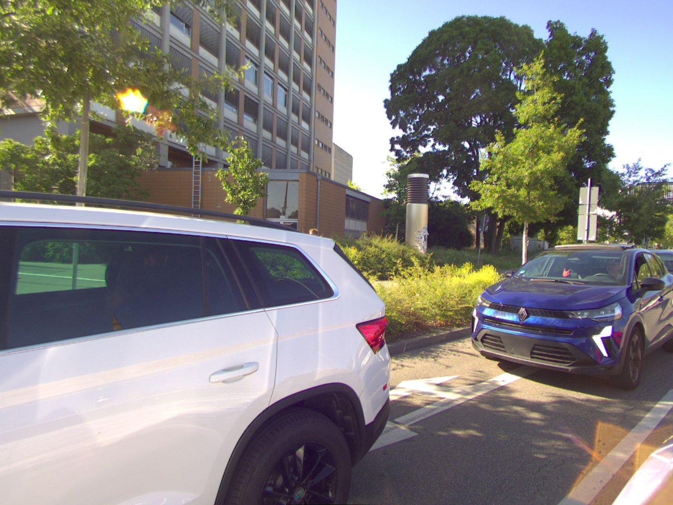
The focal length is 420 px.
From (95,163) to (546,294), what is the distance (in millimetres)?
20161

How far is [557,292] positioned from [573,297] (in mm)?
176

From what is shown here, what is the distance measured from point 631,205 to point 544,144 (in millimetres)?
11178

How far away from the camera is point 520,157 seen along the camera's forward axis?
1133cm

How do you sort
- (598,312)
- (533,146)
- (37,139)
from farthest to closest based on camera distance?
(37,139), (533,146), (598,312)

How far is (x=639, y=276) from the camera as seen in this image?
218 inches

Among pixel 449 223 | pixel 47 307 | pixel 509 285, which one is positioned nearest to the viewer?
pixel 47 307

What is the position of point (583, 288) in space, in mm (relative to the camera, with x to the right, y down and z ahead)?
(2810, 392, 4808)

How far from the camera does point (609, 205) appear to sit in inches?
766

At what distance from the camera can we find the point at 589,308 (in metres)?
4.51

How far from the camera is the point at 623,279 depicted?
5.10m

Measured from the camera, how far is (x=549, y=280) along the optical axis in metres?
5.39

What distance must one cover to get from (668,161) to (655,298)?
28.9m

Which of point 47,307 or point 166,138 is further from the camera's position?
point 166,138

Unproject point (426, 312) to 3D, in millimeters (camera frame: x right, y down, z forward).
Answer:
(1491, 951, 6993)

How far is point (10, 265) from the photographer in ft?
4.43

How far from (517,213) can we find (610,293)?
675 centimetres

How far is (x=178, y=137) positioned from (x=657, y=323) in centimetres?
618

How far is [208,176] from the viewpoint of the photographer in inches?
947

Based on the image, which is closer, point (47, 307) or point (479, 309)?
point (47, 307)

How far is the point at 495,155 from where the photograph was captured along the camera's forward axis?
11.3 m

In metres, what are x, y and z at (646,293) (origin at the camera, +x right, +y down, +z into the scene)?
(3.76, 0.48, 5.14)

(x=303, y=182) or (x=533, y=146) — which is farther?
(x=303, y=182)
